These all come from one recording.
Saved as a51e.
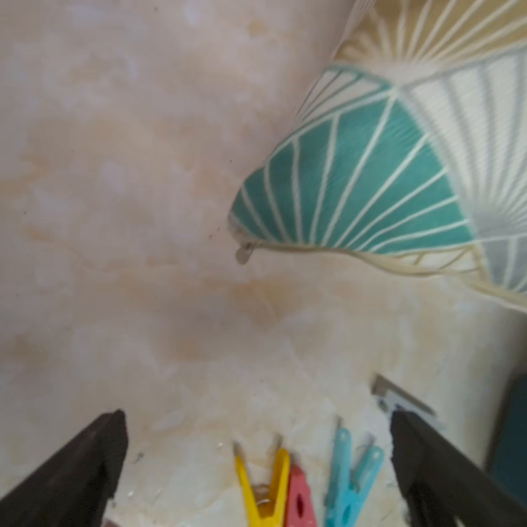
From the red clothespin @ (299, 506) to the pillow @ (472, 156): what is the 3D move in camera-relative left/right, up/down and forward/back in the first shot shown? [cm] right by 4.9, up by 16.3, back by 6.5
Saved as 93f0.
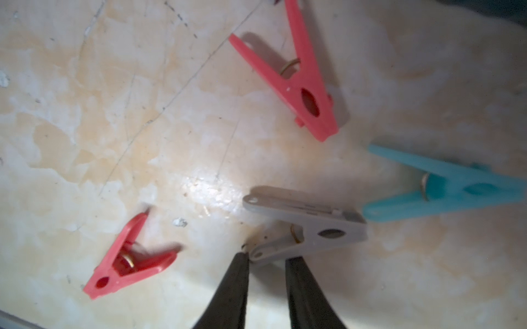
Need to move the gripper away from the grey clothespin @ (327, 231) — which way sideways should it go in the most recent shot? left
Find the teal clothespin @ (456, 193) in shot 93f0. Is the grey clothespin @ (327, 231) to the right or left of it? left
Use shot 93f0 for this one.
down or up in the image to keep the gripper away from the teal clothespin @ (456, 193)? down
